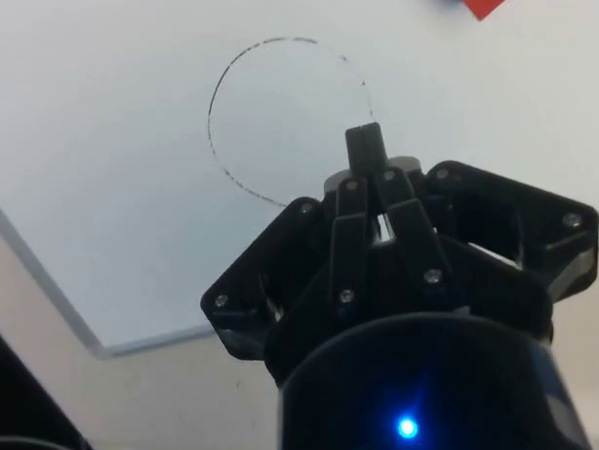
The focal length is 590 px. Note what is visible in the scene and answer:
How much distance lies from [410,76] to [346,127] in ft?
0.20

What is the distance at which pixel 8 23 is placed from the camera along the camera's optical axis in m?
0.44

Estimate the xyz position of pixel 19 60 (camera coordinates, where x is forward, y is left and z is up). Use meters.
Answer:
(0.455, 0.211, 0.125)

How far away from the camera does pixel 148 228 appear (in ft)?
1.78

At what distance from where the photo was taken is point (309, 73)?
0.45 meters

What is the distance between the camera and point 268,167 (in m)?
0.50

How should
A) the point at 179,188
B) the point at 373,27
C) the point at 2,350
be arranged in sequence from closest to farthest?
the point at 373,27
the point at 179,188
the point at 2,350

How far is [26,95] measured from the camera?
18.55 inches

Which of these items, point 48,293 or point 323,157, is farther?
point 48,293

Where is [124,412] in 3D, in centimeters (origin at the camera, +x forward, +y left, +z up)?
(71.1, 21.0, -22.5)

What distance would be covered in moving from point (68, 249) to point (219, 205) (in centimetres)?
15.7

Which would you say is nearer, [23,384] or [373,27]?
[373,27]

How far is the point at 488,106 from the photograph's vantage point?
0.46 meters

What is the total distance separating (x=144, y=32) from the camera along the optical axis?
43.6cm

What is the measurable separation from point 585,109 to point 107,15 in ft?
1.19

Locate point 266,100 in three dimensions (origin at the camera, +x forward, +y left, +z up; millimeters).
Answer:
(462, 25, 97)

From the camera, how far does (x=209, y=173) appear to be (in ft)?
1.65

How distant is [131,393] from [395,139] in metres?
0.44

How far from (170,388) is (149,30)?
0.41 m

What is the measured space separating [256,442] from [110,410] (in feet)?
0.59

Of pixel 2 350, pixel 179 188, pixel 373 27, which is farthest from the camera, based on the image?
pixel 2 350

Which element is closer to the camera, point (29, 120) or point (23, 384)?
point (29, 120)

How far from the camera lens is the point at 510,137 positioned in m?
0.48
